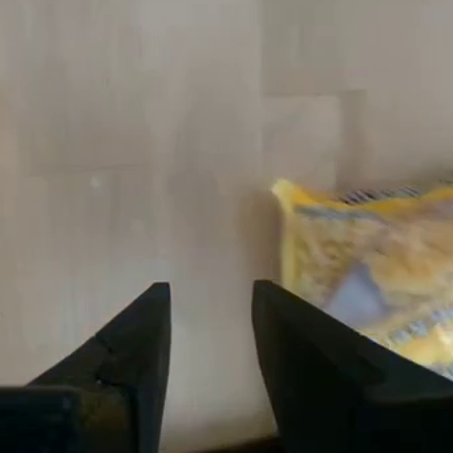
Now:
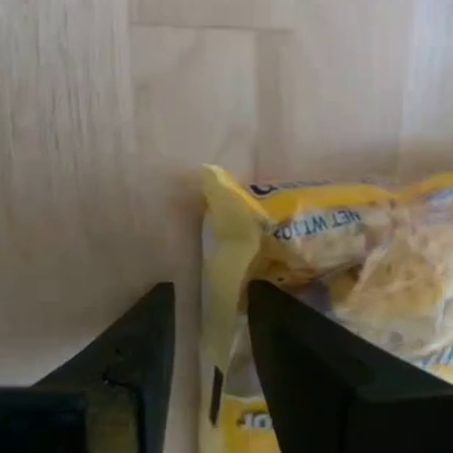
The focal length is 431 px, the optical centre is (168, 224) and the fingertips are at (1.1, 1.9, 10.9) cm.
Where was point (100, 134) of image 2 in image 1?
[242, 162]
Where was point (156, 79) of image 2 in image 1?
[275, 129]
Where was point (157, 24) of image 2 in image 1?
[279, 94]
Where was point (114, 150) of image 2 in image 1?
[250, 172]
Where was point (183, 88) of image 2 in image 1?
[292, 133]
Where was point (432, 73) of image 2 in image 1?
out of view
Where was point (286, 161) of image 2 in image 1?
[362, 174]
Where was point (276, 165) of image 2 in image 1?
[354, 177]
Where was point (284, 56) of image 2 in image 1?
[360, 107]
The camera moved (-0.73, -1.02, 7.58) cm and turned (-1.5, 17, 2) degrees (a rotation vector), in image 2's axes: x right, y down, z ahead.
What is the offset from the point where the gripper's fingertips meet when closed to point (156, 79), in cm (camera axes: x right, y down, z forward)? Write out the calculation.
In image 1: (275, 129)
Lens distortion: small
With the camera's turn undone = (275, 129) rotated by (1.5, -17, -2) degrees = (142, 118)
Shift in y = 118 - 79 = 39 px
Pixels from centre = 118 - 224 = -106 px
Depth = (focal length · move down - pixels from centre · move ahead) / shift = (431 · (-1.02) - (-106) · 7.58) / 39 = (-439.62 - (-803.48)) / 39 = 363.86 / 39 = 9.3 cm
Right of the camera = (x - centre x) · depth / focal length = (156 - 168) · 9.3 / 431 = -0.3 cm
Down from the camera = (y - centre y) · depth / focal length = (79 - 224) · 9.3 / 431 = -3.1 cm
Offset = (right, down, depth) - fingertips = (-0.3, -3.1, 9.3) - (1.1, 1.9, 10.9) = (-1.4, -5.0, -1.6) cm
Between the fingers? no
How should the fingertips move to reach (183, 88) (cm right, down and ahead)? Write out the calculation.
In image 1: (292, 133)
Lens distortion: small
With the camera's turn undone = (292, 133) rotated by (1.5, -17, -2) degrees = (158, 123)
Shift in y = 123 - 88 = 35 px
Pixels from centre = 123 - 224 = -101 px
Depth = (focal length · move down - pixels from centre · move ahead) / shift = (431 · (-1.02) - (-101) · 7.58) / 35 = (-439.62 - (-765.58)) / 35 = 325.96 / 35 = 9.3 cm
Right of the camera = (x - centre x) · depth / focal length = (183 - 168) · 9.3 / 431 = 0.3 cm
Down from the camera = (y - centre y) · depth / focal length = (88 - 224) · 9.3 / 431 = -2.9 cm
Offset = (right, down, depth) - fingertips = (0.3, -2.9, 9.3) - (1.1, 1.9, 10.9) = (-0.8, -4.8, -1.6) cm
Between the fingers? no
